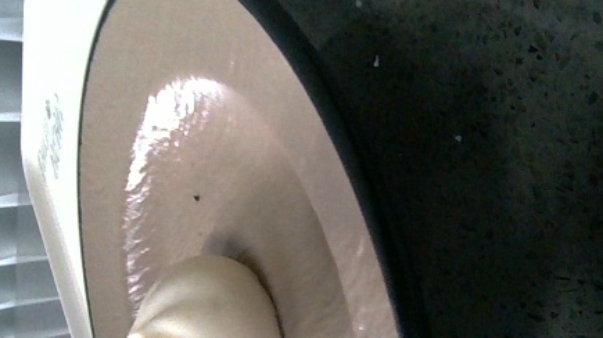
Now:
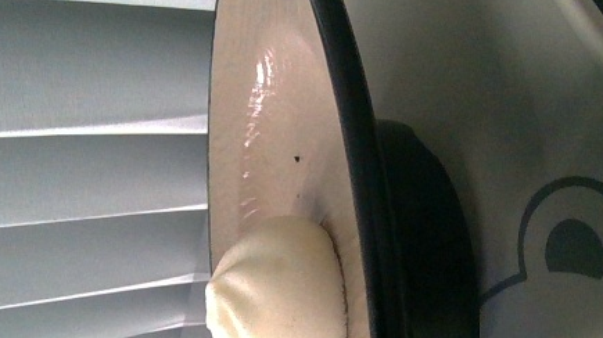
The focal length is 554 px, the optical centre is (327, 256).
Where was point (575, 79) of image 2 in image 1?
out of view
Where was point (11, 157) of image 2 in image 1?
out of view
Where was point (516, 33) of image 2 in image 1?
out of view
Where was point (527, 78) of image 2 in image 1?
out of view
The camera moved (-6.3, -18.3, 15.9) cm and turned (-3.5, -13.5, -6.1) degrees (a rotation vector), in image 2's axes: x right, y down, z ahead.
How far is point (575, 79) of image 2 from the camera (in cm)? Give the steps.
Same point in image 1: out of view, so can't triangulate
Estimated depth ≈ 10.8 cm
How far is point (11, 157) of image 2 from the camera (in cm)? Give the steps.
Same point in image 1: out of view, so can't triangulate
Estimated depth ≈ 40.9 cm
